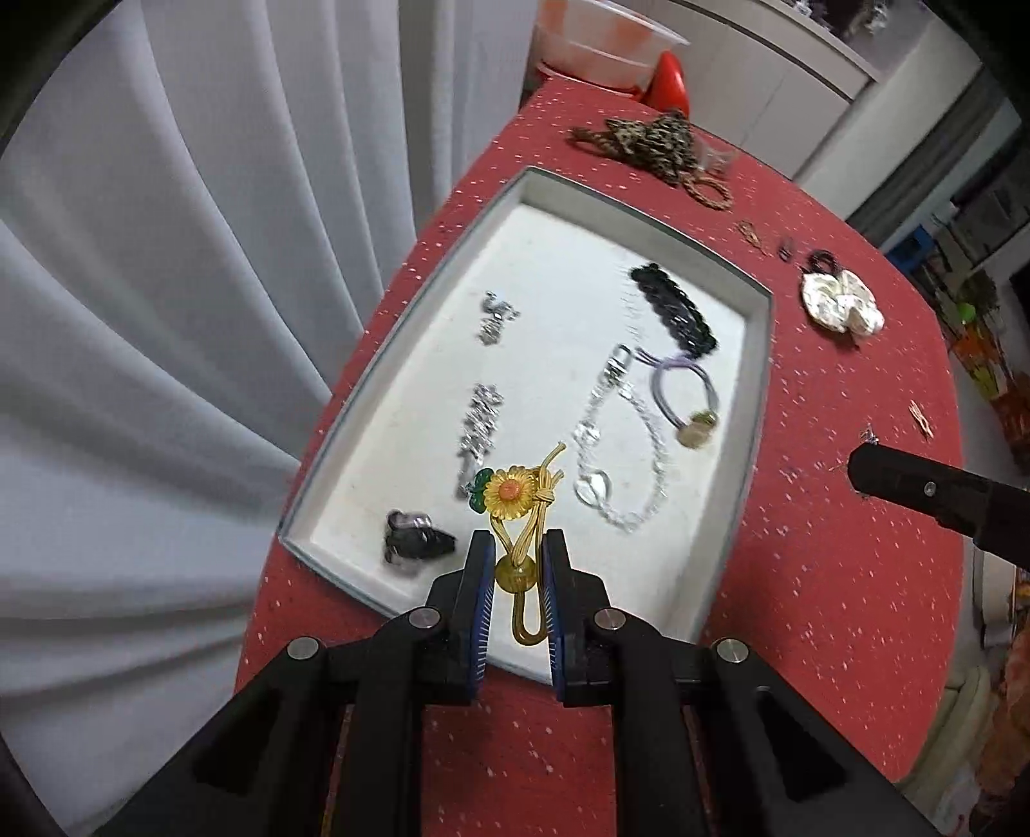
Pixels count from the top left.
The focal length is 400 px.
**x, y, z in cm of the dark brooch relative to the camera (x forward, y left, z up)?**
(18.2, 4.9, -5.0)

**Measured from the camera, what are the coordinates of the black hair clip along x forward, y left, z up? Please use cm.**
(24.9, -10.7, 9.0)

